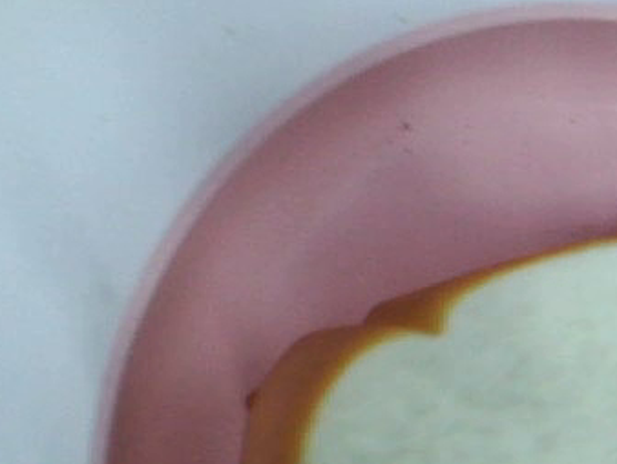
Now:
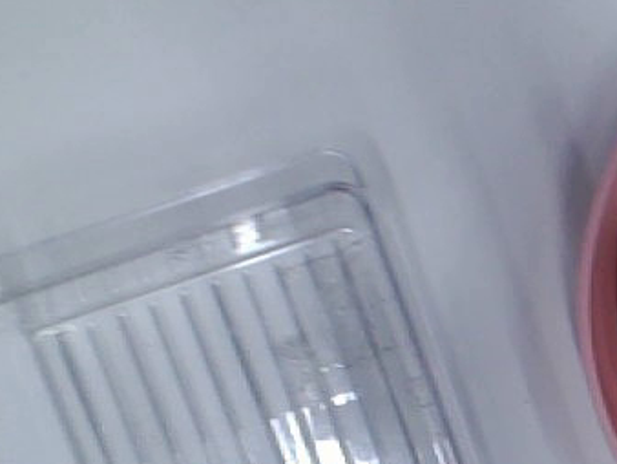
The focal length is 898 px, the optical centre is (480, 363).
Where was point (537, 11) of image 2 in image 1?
[3, 84]
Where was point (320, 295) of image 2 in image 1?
out of view
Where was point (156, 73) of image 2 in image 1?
out of view
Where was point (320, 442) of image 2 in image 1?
out of view
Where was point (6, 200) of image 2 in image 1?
out of view
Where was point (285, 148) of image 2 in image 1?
out of view
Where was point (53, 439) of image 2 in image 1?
out of view
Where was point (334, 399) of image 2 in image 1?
out of view
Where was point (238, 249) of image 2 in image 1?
out of view
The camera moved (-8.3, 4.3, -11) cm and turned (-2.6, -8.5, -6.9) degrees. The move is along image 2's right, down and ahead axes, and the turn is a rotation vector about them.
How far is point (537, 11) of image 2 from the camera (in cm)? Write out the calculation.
Match in image 1: (3, 84)
Lens distortion: too large to triangulate
Depth ~ 31.1 cm
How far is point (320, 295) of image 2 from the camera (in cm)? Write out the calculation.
Match in image 1: out of view, so can't triangulate
Depth ~ 31.2 cm
